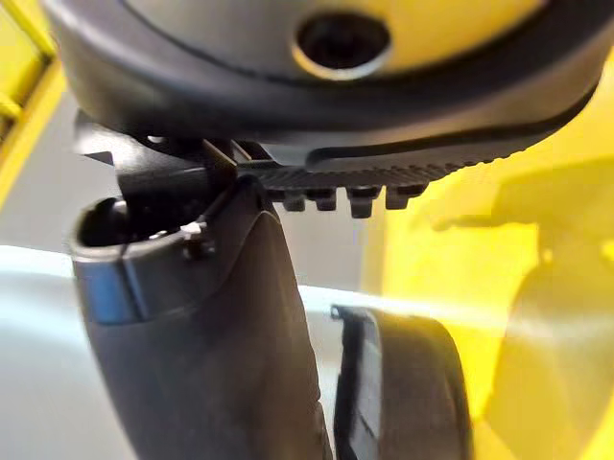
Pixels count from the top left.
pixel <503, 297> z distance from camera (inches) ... 6
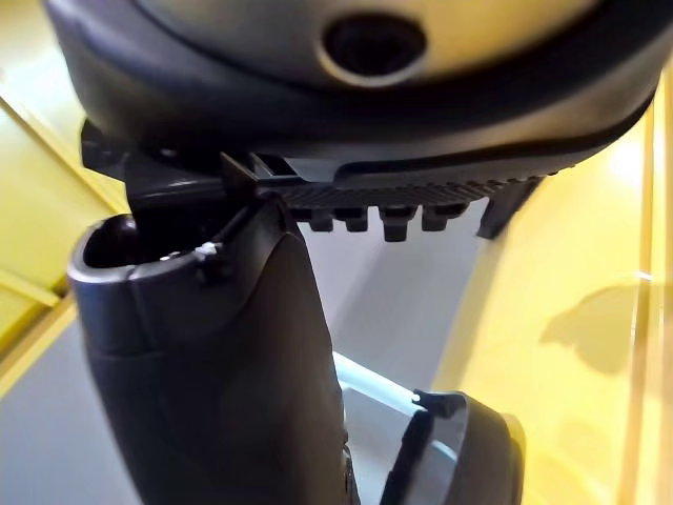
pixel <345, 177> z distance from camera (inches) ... 3
